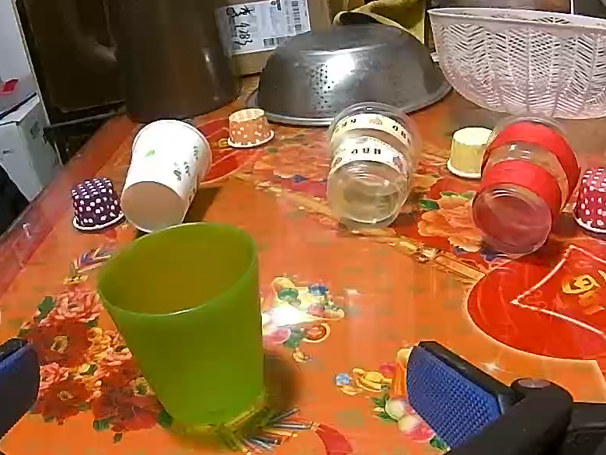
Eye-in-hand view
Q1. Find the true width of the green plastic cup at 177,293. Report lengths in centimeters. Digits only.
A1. 6.2

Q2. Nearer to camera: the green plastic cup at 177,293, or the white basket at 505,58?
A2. green plastic cup

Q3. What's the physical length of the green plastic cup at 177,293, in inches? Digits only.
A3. 4.0

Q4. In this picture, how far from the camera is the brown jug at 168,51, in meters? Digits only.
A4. 0.712

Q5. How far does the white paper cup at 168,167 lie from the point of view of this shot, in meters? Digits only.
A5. 0.456

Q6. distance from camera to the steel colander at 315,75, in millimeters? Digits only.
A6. 635

